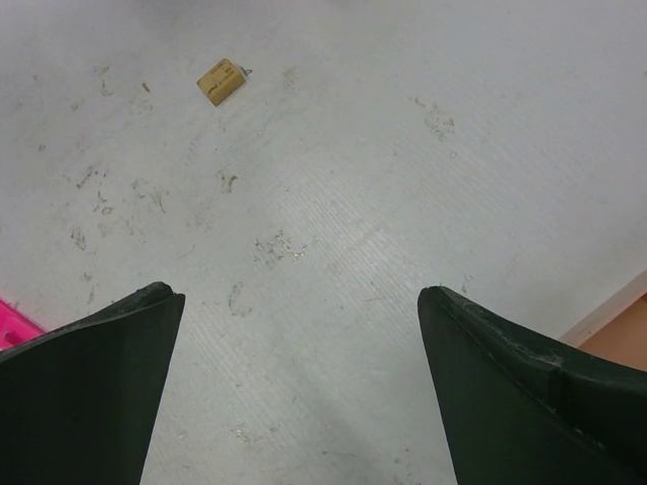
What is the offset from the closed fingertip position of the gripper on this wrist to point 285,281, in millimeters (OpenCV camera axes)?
(-18, 9, 158)

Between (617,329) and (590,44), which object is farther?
(590,44)

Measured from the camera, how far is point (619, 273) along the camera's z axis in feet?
0.879

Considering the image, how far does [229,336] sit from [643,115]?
12.16 inches

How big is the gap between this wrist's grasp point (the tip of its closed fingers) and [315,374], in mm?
155

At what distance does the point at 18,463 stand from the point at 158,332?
64 mm

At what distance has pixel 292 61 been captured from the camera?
349 millimetres

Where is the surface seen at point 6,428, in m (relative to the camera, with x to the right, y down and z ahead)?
(-0.046, 0.027, 0.062)

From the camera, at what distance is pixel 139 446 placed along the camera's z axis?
11.4 centimetres

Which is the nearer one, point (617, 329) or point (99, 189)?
point (617, 329)

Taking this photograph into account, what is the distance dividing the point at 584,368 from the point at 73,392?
0.094 meters

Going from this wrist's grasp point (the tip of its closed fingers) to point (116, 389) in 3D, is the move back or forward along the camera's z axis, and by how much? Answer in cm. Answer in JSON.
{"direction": "back", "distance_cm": 5.1}

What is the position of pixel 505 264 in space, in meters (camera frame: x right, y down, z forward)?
(0.115, 0.014, 0.282)

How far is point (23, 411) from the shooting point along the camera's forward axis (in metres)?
0.065

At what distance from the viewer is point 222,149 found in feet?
1.123

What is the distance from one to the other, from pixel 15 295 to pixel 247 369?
0.212 m

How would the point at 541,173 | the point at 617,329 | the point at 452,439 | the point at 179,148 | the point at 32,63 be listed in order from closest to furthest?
the point at 452,439 < the point at 617,329 < the point at 541,173 < the point at 179,148 < the point at 32,63

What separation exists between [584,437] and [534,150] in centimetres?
26.7

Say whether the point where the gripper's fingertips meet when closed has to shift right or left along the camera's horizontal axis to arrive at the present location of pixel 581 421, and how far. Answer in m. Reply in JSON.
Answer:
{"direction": "right", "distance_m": 0.047}

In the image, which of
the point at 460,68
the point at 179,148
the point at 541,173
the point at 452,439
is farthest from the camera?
the point at 179,148

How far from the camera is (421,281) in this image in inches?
11.38

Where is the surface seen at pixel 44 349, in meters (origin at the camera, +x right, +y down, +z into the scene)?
(-0.055, 0.021, 0.084)

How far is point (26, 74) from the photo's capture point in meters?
0.405

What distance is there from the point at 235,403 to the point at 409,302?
0.443 feet

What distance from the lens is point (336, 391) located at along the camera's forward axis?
283 mm

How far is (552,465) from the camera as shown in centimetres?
7.4

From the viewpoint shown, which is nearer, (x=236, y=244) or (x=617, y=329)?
(x=617, y=329)
